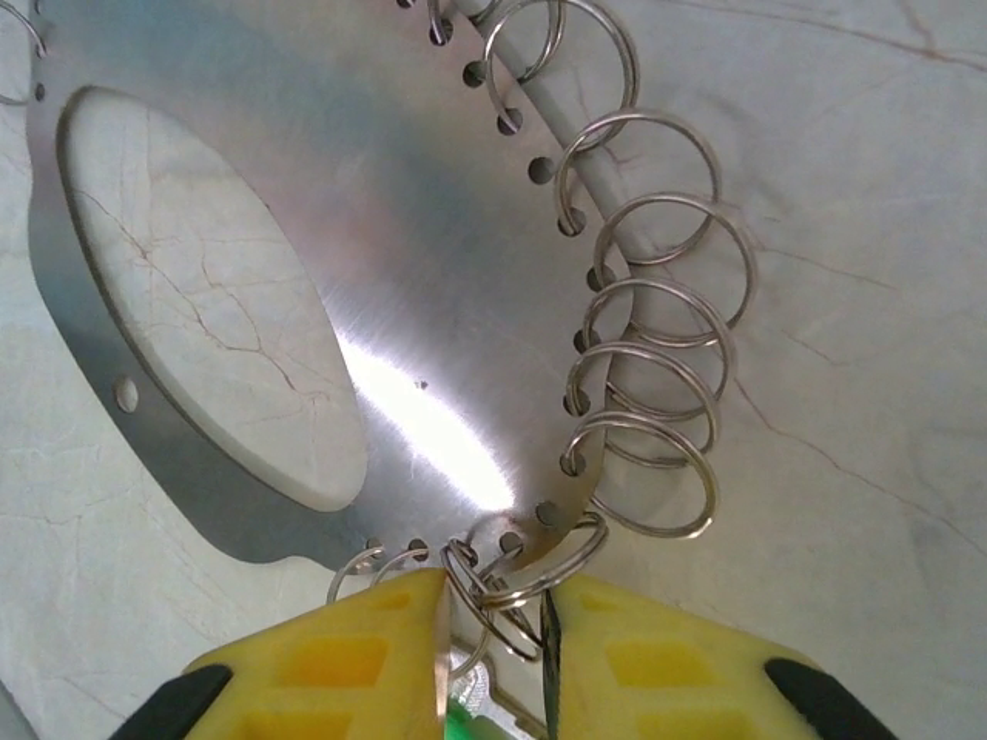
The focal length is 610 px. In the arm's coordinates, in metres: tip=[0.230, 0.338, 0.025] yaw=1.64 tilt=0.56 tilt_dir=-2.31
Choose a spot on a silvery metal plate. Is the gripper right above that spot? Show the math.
Silvery metal plate: pixel (448, 276)
Going straight down, the gripper lands at: (522, 573)
Error right in the image ≈ -0.012 m
Error up in the image ≈ 0.051 m
Image right, in the arm's axes = (cos(yaw), sin(yaw)) = (cos(1.64), sin(1.64)) = (-0.069, 0.998)
Image up, in the arm's axes = (-sin(yaw), cos(yaw)) = (-0.998, -0.069)
Move = error right × image right + error up × image up = -0.012 × (-0.069, 0.998) + 0.051 × (-0.998, -0.069) = (-0.050, -0.015) m
Goal = tip + move = (0.230, 0.338) + (-0.050, -0.015) = (0.180, 0.323) m
Length of the move = √((-0.050)² + (-0.015)²) = 0.052 m
Lined up (within 0.02 m)? 0.052 ≥ 0.02, so no
